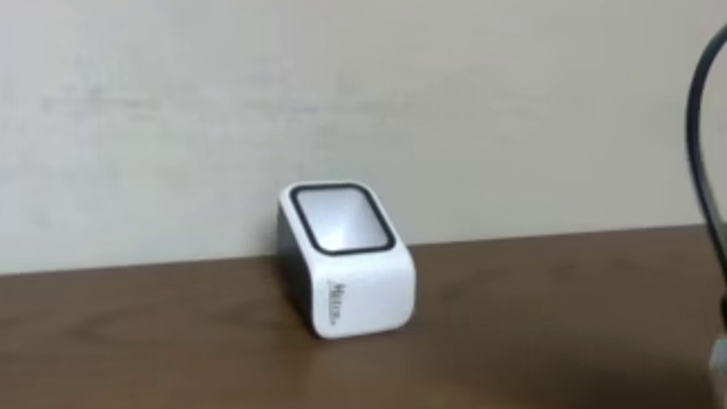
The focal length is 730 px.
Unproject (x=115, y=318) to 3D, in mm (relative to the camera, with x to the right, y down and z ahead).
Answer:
(-189, 89, 566)

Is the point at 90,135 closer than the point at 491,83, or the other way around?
the point at 90,135

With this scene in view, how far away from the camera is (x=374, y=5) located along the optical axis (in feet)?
2.131

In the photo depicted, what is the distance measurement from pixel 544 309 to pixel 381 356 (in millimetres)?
183

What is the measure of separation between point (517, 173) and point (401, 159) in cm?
14.0

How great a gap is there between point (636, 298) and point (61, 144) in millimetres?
534

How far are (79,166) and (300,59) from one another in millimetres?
201

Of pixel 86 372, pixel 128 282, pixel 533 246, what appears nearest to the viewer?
pixel 86 372

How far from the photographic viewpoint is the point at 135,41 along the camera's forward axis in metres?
0.589

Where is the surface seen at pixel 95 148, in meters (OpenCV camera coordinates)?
(-0.213, -0.043, 0.605)

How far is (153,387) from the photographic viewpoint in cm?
49.0

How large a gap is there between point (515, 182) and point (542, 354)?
0.247 meters

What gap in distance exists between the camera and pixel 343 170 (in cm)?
69.5

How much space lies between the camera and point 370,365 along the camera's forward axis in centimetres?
54.1

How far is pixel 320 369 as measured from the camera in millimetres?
529

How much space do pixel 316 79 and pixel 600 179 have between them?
364 millimetres

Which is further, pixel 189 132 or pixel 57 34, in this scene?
pixel 189 132

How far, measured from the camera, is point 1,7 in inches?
21.60

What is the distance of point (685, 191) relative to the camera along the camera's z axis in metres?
0.883

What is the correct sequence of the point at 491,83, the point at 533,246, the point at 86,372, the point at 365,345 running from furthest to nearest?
the point at 533,246 → the point at 491,83 → the point at 365,345 → the point at 86,372

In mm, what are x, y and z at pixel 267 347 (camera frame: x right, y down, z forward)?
(-72, 109, 550)

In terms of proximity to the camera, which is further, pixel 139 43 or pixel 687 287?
pixel 687 287

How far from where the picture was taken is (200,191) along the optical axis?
0.651m
